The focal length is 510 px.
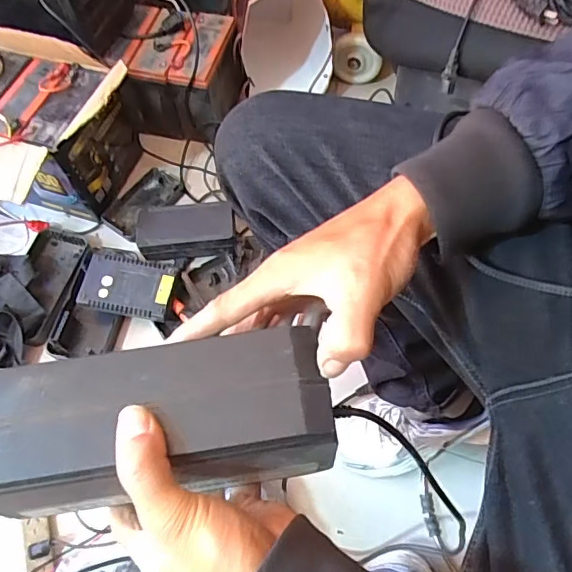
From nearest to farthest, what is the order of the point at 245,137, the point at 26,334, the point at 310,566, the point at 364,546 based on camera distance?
the point at 310,566, the point at 245,137, the point at 364,546, the point at 26,334

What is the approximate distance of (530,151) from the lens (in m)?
0.296

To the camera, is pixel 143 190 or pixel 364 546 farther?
pixel 143 190

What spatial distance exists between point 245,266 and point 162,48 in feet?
1.416

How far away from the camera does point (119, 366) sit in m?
0.293

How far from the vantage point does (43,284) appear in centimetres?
90.3

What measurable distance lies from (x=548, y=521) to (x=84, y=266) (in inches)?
30.61

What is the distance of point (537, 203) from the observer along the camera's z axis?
32.0 centimetres

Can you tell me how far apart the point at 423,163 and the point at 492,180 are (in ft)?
0.138

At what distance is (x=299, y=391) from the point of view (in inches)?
11.25

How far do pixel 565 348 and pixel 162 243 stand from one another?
661 mm

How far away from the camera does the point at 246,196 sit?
0.454m

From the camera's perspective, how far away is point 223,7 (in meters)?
1.142

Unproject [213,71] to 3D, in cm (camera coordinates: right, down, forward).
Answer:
(-13.0, -38.2, 89.9)

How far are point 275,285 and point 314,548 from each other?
145 millimetres

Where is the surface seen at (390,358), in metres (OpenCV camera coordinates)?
(0.119, 0.083, 0.577)

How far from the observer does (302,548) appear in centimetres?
26.5

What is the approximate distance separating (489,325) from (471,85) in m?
0.479

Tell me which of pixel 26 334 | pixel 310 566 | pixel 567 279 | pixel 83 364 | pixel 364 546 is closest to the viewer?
pixel 310 566

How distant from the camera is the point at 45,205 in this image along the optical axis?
94.9 centimetres

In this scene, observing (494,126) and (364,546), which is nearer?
(494,126)

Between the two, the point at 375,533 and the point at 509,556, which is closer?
the point at 509,556

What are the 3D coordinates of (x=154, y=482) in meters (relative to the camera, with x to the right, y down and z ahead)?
(-0.065, 0.097, 0.250)
